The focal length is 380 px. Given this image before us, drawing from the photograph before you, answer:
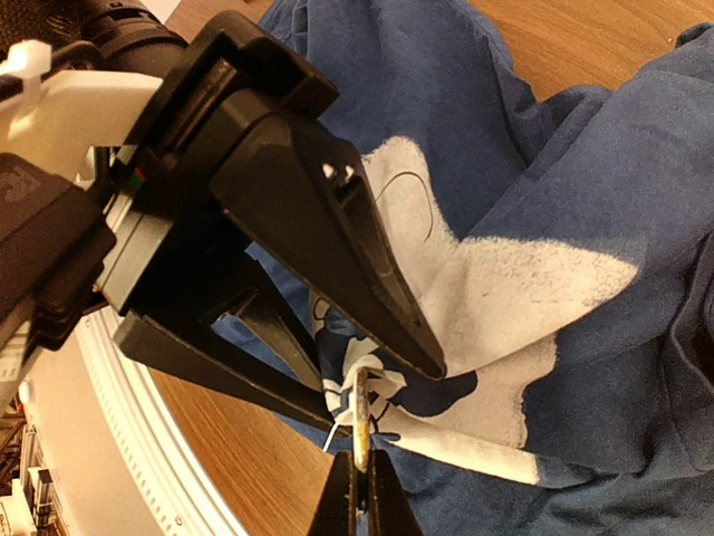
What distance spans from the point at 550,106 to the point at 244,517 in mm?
354

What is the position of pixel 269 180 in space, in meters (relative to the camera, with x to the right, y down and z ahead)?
(-0.018, -0.016, 0.071)

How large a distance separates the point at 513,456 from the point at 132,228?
0.159 m

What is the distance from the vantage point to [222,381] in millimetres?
99

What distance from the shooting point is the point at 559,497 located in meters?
0.140

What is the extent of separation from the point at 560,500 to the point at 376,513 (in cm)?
13.6

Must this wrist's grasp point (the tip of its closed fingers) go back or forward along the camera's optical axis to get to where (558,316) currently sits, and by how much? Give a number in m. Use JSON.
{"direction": "forward", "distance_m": 0.020}

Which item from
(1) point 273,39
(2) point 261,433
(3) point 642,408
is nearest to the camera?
(1) point 273,39

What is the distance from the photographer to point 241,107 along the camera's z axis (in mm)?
68

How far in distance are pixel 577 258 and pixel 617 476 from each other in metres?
0.107

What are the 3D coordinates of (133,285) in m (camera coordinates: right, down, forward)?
(-0.058, 0.005, 0.084)

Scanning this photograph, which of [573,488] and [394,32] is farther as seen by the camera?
[394,32]

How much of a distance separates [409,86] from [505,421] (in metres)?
0.187

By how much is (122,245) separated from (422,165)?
157 millimetres

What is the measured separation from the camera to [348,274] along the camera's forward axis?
3.27 inches

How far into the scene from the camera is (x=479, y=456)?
13.7cm

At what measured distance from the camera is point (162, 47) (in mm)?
89

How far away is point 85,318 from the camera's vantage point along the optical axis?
16.20 inches

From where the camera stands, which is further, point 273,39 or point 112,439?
point 112,439

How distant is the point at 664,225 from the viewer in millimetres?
101

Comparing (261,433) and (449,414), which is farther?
(261,433)

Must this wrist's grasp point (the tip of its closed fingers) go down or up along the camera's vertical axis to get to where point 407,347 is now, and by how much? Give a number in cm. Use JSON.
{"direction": "up", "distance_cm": 3.3}

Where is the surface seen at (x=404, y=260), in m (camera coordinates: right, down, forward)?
(0.022, -0.002, 0.194)

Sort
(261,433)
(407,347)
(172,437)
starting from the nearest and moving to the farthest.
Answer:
(407,347) → (261,433) → (172,437)

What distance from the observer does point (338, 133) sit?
9.46 inches

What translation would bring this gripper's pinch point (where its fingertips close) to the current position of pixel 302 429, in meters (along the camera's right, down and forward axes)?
(-0.039, 0.048, 0.128)

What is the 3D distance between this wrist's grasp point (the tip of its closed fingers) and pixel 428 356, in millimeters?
35
